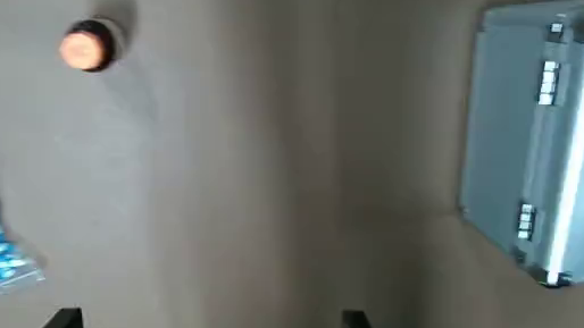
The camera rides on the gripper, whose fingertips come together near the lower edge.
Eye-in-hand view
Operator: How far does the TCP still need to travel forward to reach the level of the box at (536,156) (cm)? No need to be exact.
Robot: 25 centimetres
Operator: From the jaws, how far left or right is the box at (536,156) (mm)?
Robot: 271 millimetres to the right
